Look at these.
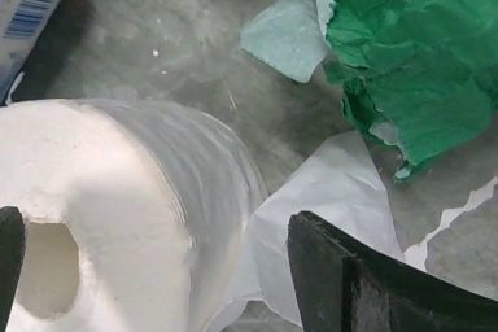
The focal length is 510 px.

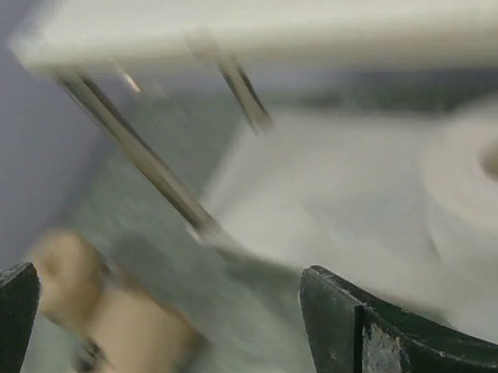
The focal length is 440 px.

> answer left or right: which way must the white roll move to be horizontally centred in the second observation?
left
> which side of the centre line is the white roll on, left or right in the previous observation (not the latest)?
left
